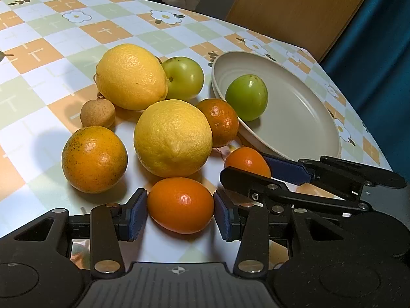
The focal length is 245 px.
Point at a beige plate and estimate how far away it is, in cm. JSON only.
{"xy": [299, 119], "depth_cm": 30.9}
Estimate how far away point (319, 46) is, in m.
0.600
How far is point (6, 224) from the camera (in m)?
0.123
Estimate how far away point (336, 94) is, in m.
0.463
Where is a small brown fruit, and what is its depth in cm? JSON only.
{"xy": [97, 114], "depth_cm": 18.1}
